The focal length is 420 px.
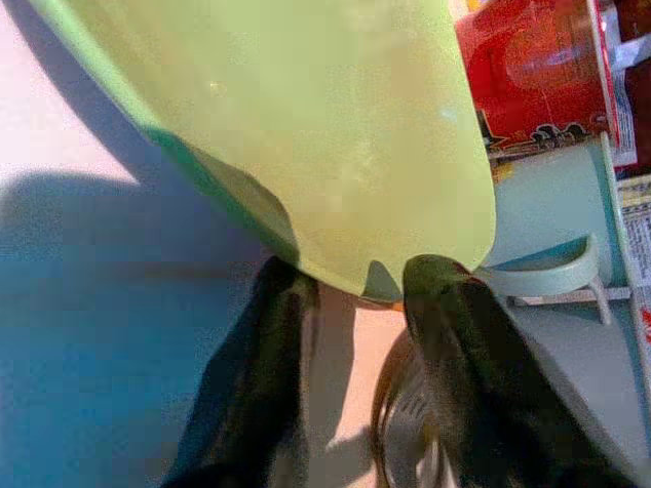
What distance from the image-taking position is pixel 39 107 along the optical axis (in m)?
0.073

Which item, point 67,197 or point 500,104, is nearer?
point 67,197

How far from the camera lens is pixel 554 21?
0.761ft

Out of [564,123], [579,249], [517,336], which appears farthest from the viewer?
[564,123]

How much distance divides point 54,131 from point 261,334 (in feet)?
0.172

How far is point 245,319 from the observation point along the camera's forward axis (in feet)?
0.248

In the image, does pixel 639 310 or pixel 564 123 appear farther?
pixel 564 123

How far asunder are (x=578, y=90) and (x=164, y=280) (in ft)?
0.825

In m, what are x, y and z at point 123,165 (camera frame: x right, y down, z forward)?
(-0.040, -0.016, 0.082)

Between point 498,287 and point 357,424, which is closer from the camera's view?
point 357,424

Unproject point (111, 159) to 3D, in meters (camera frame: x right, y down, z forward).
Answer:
(-0.042, -0.017, 0.081)

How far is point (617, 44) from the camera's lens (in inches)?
12.14

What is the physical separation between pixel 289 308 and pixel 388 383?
0.087 meters

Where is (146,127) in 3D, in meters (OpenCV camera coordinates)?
(-0.033, -0.021, 0.075)

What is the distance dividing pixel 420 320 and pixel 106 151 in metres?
0.070

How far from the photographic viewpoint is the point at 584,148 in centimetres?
20.3

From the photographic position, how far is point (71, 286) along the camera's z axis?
2.90 inches

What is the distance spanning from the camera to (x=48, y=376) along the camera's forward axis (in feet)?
0.226

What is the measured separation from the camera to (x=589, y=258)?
0.595 feet

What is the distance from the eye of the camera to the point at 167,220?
0.086m

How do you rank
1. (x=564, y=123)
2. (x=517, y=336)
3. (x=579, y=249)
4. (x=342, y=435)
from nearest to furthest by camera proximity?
(x=517, y=336) → (x=342, y=435) → (x=579, y=249) → (x=564, y=123)

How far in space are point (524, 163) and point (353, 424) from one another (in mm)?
164

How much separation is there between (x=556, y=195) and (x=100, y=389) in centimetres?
20.2
